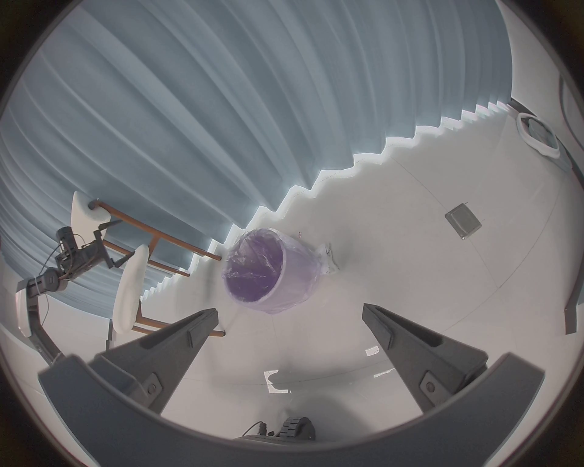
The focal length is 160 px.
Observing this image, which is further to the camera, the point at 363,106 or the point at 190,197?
the point at 190,197

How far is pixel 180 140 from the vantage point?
466 mm

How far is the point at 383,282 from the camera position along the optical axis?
468 millimetres

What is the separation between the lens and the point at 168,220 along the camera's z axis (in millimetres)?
710

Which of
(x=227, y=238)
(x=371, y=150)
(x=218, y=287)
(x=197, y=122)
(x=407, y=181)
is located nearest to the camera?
(x=197, y=122)

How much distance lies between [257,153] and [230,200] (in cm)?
26.2

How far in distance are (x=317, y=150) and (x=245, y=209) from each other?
47.2 centimetres

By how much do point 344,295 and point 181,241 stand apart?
0.783 meters

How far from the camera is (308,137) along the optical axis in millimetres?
626

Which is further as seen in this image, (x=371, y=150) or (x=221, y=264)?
(x=221, y=264)

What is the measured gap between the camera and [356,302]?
1.573 feet

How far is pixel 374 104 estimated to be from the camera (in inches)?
17.88

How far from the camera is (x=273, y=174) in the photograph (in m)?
0.722

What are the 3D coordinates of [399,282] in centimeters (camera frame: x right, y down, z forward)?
(35.7, 16.0, 44.1)

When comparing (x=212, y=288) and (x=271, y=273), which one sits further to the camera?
(x=212, y=288)

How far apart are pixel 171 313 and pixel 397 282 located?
4.539 feet

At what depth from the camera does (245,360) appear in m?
0.541

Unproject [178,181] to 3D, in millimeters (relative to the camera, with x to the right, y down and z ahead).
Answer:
(-452, -211, 530)

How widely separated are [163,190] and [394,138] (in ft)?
3.961

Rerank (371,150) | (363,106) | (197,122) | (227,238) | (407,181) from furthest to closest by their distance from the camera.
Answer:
1. (227,238)
2. (371,150)
3. (407,181)
4. (363,106)
5. (197,122)

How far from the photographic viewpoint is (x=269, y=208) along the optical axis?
0.807 m

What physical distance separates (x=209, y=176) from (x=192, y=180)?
0.256ft

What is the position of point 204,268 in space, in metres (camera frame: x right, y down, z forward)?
(-0.566, 0.224, 0.934)
